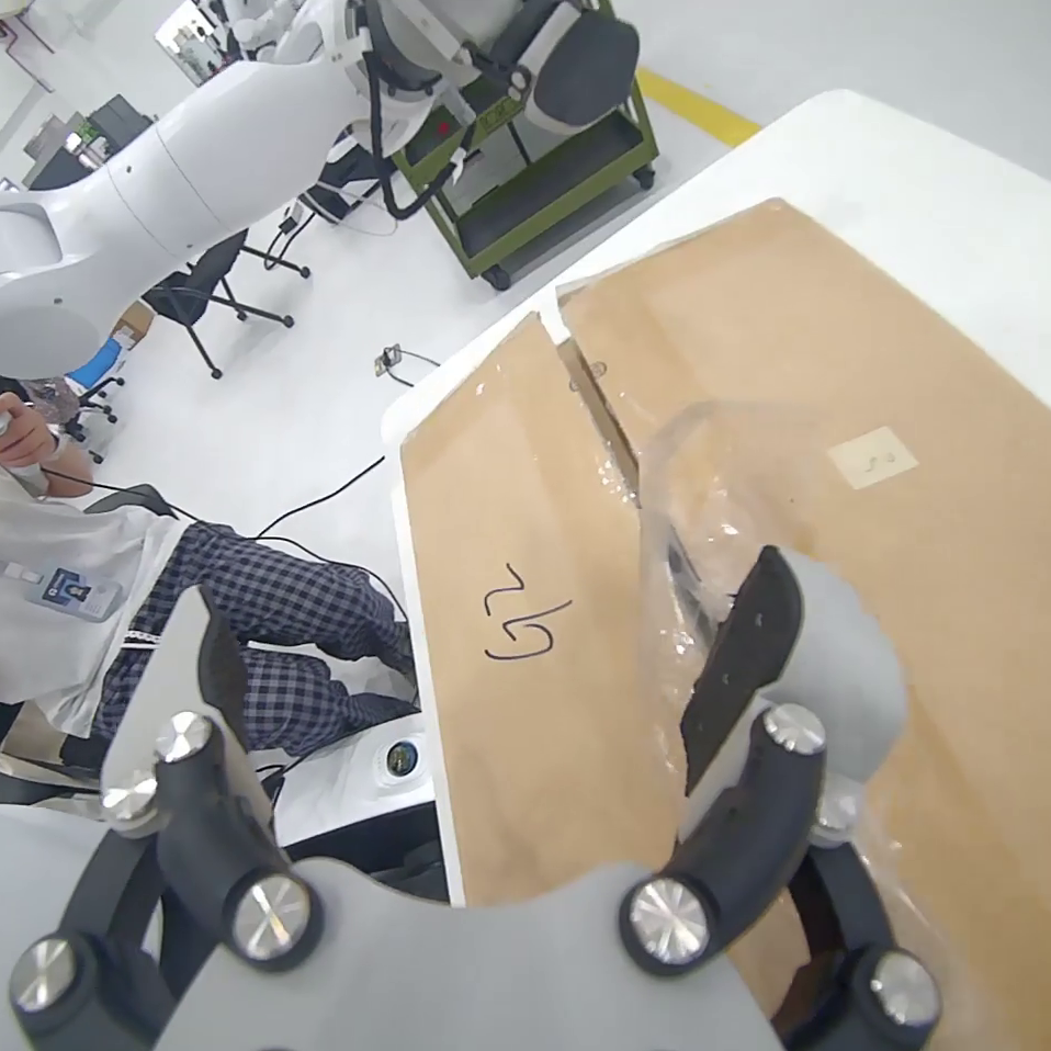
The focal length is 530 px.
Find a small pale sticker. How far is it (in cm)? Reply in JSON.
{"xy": [874, 456], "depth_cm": 16.5}
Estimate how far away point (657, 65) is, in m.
1.894
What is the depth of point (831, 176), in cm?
42.6
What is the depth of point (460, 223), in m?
1.731
